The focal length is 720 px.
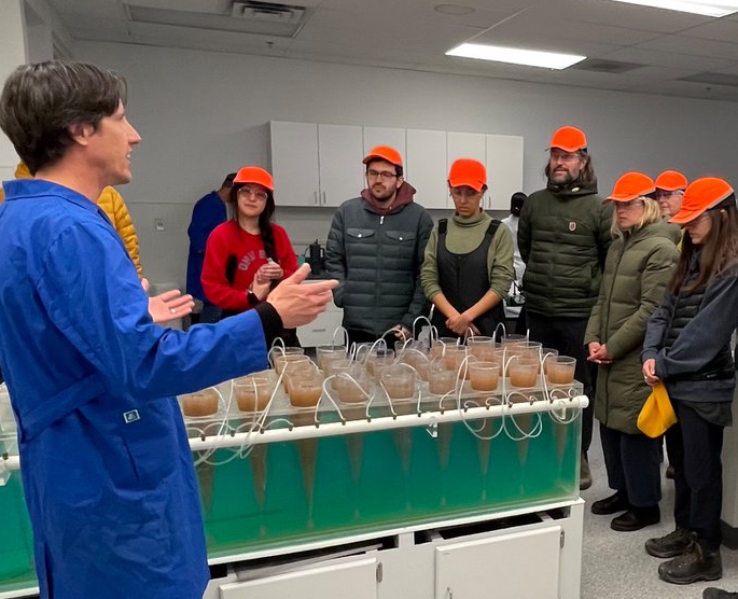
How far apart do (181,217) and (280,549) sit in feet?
15.5

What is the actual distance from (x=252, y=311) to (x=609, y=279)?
7.06ft

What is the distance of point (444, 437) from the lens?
222 centimetres

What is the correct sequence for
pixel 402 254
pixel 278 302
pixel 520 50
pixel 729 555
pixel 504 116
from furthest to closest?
1. pixel 504 116
2. pixel 520 50
3. pixel 402 254
4. pixel 729 555
5. pixel 278 302

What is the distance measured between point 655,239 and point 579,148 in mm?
697

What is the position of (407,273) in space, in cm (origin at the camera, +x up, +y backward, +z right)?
(13, -354, 20)

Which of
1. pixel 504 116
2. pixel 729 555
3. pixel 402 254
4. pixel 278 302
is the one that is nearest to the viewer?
pixel 278 302

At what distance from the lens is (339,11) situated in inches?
189

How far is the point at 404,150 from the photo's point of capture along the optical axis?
6.32 meters

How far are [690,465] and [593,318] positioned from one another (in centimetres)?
80

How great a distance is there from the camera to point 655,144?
7626mm

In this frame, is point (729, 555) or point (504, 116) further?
point (504, 116)

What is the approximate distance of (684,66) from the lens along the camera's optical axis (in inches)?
237

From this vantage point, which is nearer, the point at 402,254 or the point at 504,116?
the point at 402,254

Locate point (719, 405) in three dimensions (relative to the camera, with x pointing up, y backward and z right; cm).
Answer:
(-40, -254, 133)

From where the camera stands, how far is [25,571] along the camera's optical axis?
1.97m

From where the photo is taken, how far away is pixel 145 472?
52.1 inches

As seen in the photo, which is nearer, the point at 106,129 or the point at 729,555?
the point at 106,129

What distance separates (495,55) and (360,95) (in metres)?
1.34

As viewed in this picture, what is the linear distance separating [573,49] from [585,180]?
266cm

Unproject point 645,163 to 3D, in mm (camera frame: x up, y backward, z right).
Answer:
(1511, -7615, 3065)

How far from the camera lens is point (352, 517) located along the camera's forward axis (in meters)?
2.21

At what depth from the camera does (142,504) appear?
1323 millimetres
